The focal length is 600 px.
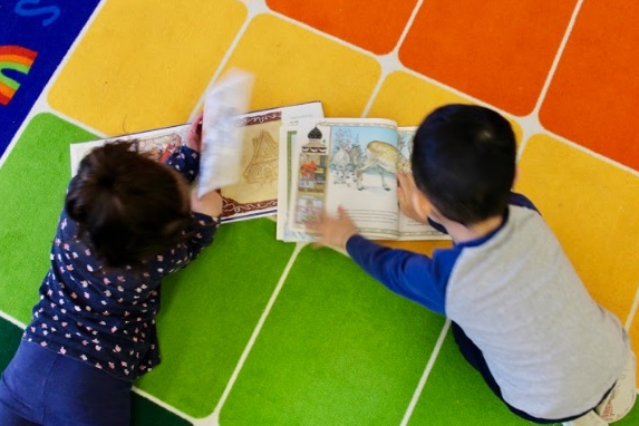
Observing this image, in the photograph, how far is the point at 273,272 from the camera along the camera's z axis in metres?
1.12

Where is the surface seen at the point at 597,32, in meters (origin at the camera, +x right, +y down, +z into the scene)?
(0.55, -0.36, 1.20)

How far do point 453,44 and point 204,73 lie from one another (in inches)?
19.7

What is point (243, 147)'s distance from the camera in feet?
3.76

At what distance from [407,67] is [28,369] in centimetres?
88

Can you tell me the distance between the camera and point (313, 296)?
111 centimetres

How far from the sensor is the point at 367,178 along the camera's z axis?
112cm

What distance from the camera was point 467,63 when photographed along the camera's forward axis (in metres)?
1.19

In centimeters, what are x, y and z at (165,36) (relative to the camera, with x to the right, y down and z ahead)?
(-31, -36, 121)

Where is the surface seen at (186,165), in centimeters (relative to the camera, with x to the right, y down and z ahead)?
(-24, -9, 107)

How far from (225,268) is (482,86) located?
2.00 feet

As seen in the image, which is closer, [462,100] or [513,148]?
[513,148]

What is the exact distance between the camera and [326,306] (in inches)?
43.4

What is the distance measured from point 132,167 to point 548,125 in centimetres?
78

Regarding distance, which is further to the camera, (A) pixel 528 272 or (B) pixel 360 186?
(B) pixel 360 186

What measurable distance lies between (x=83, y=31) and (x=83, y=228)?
1.83 feet

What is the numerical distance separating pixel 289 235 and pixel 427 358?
33 centimetres

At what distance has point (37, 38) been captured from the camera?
47.7 inches

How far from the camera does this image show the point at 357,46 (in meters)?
1.20

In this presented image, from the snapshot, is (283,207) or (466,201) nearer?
(466,201)

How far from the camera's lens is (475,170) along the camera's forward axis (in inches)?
30.0
